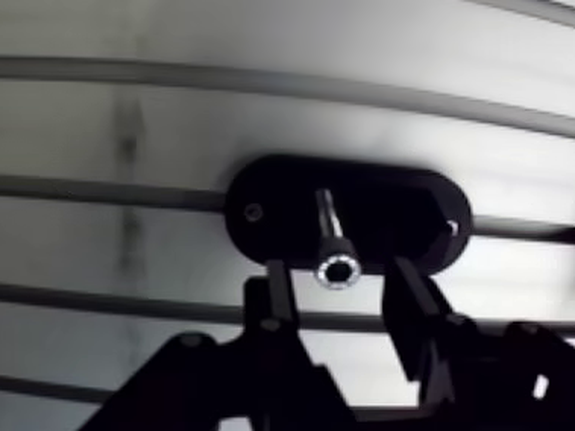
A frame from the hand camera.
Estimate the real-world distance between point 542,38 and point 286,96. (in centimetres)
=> roughly 11.7 cm
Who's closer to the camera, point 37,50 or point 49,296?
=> It's point 37,50.
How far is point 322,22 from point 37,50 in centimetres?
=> approx 11.4 cm
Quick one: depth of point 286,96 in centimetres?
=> 22.7 cm.
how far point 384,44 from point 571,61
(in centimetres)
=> My estimate is 9.0 cm.
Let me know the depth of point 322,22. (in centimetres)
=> Depth: 22.0 cm.
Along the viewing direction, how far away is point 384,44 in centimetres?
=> Looks like 22.5 cm.
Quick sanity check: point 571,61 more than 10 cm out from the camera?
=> Yes.
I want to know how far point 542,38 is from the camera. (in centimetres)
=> I'd estimate 23.0 cm.
